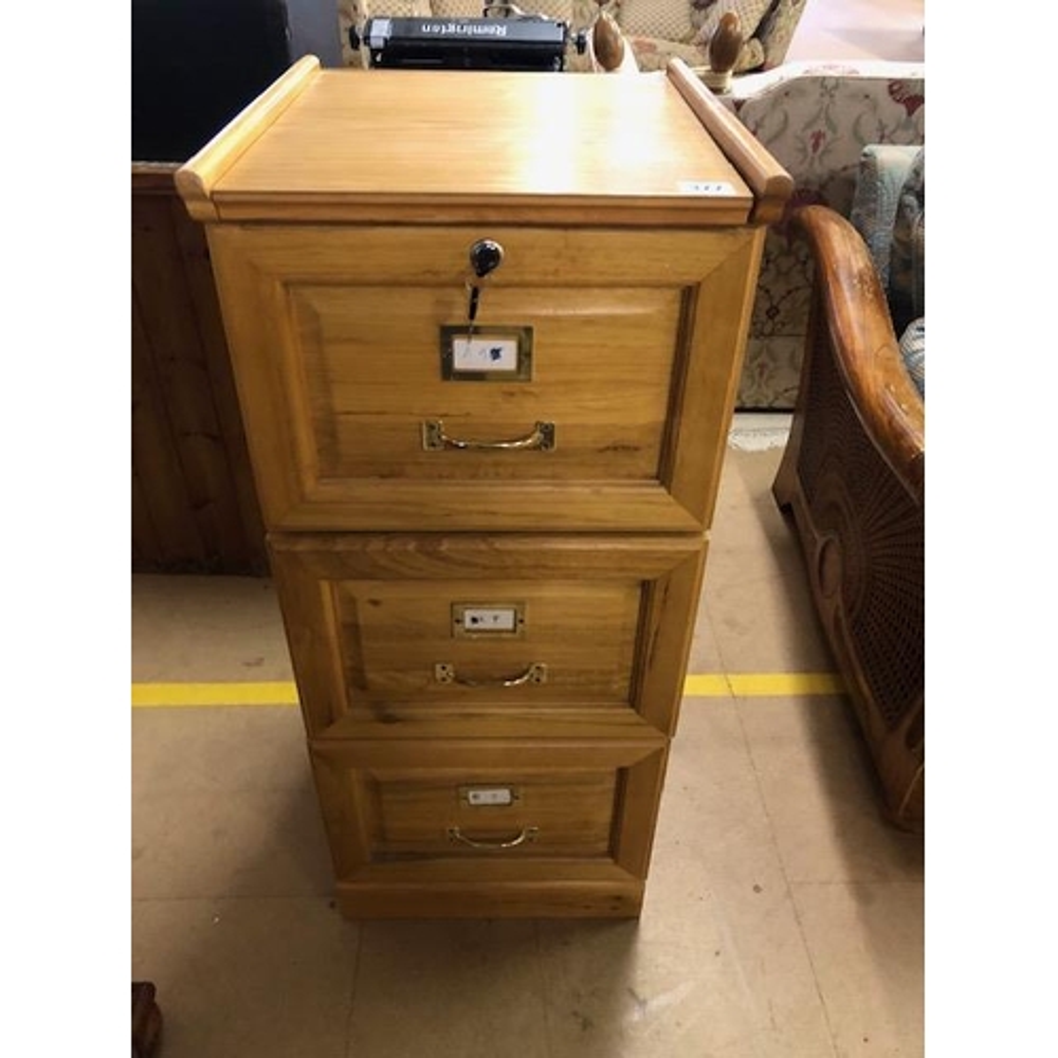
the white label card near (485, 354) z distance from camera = 1137 millimetres.
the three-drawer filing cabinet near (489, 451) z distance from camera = 1190 millimetres.
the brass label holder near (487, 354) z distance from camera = 1137 millimetres.
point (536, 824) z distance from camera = 1530 millimetres.
